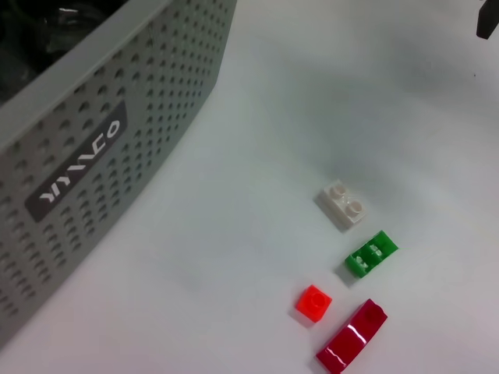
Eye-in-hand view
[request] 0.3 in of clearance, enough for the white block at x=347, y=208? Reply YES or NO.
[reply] NO
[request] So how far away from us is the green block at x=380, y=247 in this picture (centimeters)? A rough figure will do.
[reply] Close to 31 cm.
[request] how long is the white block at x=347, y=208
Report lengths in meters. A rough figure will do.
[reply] Roughly 0.03 m at its longest.
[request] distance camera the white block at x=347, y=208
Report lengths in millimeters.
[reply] Approximately 317 mm.
